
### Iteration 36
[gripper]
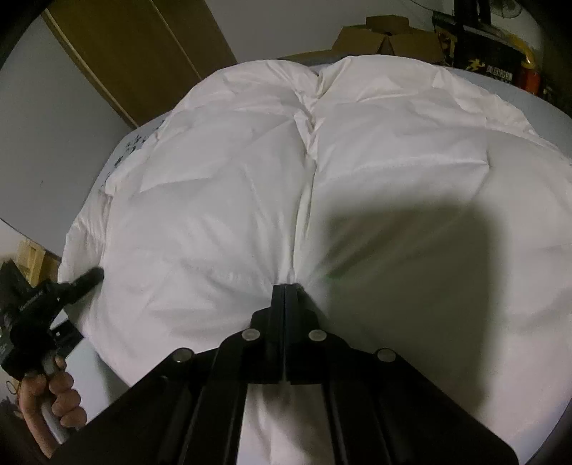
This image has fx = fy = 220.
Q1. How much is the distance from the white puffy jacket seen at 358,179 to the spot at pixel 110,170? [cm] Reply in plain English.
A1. About 60.3 centimetres, straight-line.

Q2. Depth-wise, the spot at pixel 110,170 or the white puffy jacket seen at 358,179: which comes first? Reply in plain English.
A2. I'd say the white puffy jacket seen at 358,179.


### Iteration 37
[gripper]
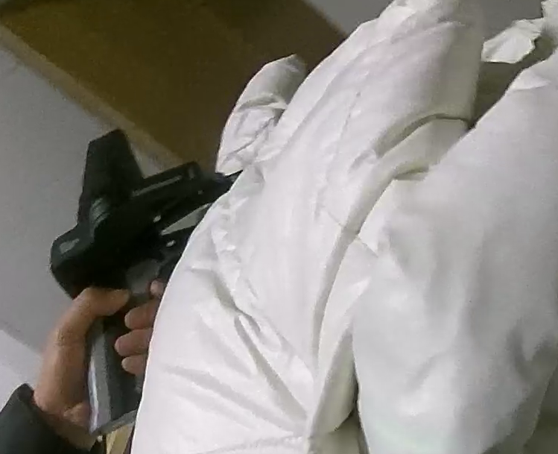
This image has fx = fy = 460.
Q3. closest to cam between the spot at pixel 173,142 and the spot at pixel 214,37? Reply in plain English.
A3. The spot at pixel 173,142 is nearer.


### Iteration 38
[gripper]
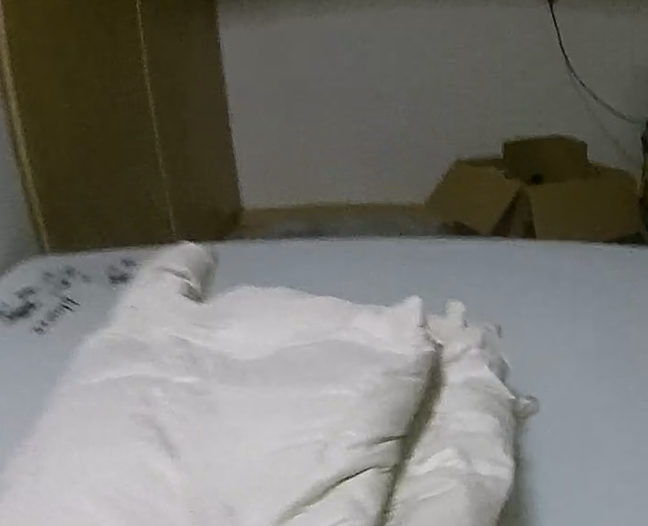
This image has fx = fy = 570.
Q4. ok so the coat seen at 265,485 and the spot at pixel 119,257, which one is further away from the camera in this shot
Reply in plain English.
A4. The spot at pixel 119,257 is further away.

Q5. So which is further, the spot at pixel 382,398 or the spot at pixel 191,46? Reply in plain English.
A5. The spot at pixel 191,46 is the farther one.

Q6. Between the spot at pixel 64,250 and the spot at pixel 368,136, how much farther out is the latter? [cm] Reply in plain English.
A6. Close to 87.5 centimetres.

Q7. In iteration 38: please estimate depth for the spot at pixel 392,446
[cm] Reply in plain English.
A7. About 23.3 centimetres from the camera.

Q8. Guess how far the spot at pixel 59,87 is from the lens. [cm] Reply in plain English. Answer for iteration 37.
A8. I'd estimate 94.7 centimetres.

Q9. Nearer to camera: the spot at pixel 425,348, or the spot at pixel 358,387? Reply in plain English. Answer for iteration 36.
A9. The spot at pixel 358,387 is closer to the camera.

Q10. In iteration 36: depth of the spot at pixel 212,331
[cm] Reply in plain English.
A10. The spot at pixel 212,331 sits about 11.4 centimetres away.

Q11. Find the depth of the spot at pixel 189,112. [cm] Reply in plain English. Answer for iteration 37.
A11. The depth is 110.7 centimetres.

